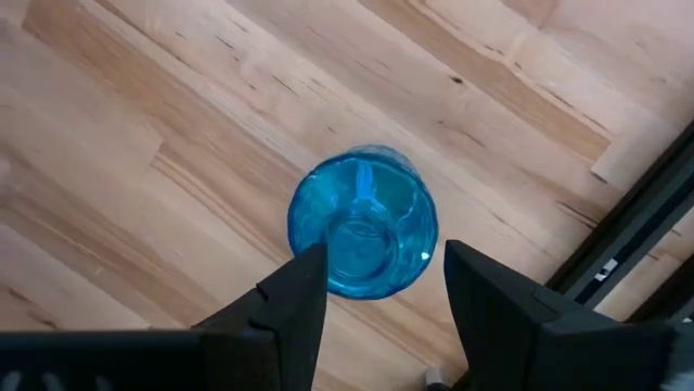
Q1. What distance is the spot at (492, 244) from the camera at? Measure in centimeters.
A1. 22.3

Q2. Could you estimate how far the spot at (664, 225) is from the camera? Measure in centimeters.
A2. 19.1

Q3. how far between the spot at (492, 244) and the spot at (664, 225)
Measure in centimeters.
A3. 8.9

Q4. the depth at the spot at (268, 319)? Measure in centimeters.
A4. 6.1

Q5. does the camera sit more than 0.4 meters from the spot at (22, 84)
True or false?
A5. False.

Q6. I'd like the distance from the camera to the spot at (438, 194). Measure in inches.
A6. 8.7

